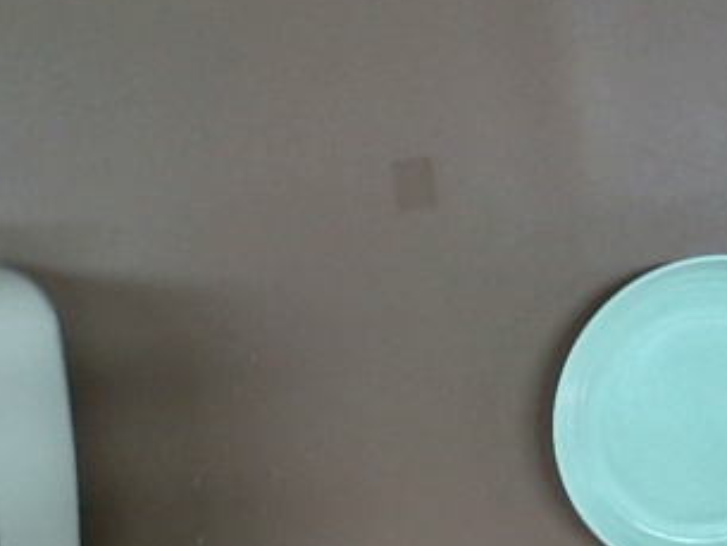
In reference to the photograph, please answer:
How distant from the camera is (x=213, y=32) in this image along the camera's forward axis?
0.56 metres

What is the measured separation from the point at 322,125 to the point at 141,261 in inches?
5.25

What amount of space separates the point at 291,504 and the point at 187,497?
0.06 metres

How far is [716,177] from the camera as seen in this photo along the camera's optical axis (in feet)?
1.78

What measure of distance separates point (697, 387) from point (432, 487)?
0.17 metres

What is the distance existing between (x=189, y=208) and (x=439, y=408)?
19.0 cm

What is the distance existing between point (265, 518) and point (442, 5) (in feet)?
1.06

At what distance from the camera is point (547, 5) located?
0.55m

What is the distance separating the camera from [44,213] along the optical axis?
56.4cm

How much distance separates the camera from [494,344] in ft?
1.82

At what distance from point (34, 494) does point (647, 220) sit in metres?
0.38

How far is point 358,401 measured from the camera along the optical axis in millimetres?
560

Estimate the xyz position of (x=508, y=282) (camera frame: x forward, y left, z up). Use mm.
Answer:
(552, -88, -6)

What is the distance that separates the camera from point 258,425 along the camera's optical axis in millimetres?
563

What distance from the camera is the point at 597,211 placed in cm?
54.8

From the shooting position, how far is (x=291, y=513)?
1.852ft

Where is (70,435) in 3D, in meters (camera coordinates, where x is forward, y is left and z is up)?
(0.546, 0.167, -0.094)

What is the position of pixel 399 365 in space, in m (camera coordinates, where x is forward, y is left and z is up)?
(0.558, -0.022, -0.057)
